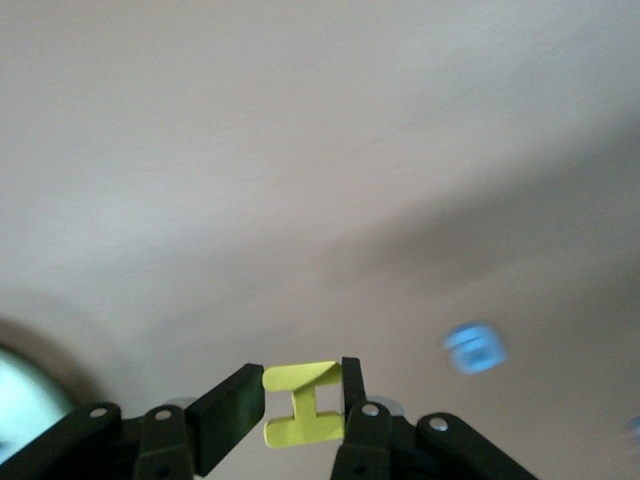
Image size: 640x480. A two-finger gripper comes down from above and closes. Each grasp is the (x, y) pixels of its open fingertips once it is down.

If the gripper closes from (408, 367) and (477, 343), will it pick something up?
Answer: No

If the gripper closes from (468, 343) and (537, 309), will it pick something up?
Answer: No

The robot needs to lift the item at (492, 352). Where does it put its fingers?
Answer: [[441, 361], [506, 326]]

